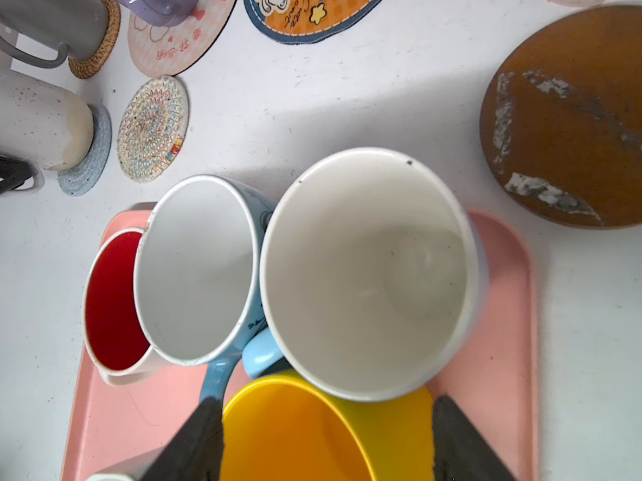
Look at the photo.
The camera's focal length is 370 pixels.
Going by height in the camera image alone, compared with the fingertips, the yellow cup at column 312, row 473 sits lower.
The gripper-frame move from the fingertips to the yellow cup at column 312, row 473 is 0.3in left, 4.8in down and 2.2in forward.
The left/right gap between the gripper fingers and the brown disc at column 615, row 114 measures 5.6in right.
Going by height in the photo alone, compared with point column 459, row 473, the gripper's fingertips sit higher.
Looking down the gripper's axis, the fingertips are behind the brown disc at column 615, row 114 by 4.7in.
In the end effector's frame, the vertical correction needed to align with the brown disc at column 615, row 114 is 1.8in up.
